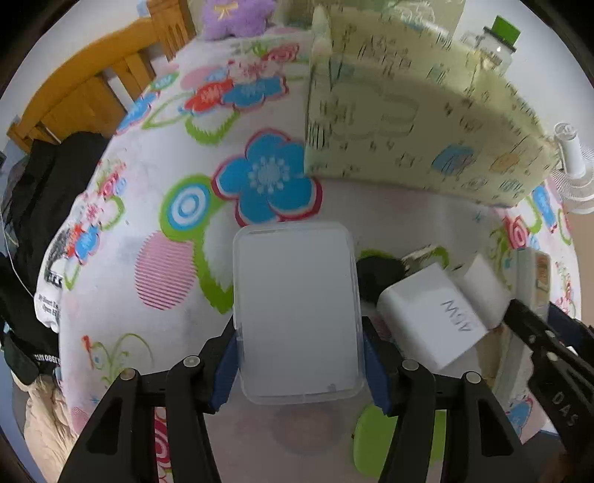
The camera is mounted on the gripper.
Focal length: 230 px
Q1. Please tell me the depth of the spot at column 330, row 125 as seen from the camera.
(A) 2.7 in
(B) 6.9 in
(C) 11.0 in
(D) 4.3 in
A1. (D) 4.3 in

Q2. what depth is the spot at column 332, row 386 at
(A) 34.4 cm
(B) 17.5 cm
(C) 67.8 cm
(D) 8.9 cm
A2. (D) 8.9 cm

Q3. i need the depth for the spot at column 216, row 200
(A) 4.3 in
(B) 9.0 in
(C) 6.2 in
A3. (C) 6.2 in

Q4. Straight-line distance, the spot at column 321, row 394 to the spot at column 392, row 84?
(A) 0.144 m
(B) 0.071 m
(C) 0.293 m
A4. (A) 0.144 m

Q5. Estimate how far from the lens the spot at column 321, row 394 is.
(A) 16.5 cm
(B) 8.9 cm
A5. (B) 8.9 cm

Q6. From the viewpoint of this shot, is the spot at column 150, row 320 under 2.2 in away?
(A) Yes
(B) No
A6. (B) No

